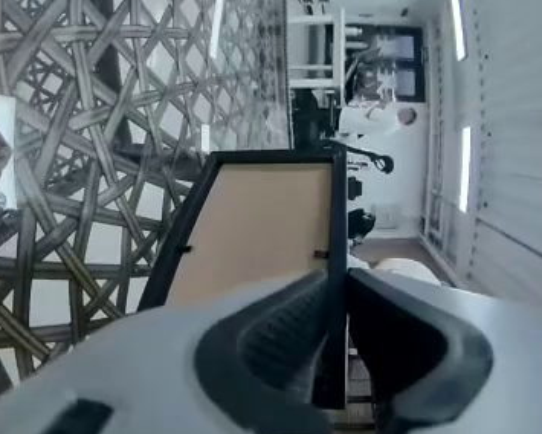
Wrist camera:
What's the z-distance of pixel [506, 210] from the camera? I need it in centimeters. It's roughly 199.4 centimeters from the lens.
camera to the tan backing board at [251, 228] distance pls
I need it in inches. It's 5.4 inches away.
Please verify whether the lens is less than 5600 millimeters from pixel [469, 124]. Yes
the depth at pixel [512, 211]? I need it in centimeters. Maybe 187.6 centimeters.
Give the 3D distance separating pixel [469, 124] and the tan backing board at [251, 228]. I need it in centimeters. 383.0 centimeters
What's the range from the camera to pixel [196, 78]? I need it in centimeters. Estimated at 17.4 centimeters.
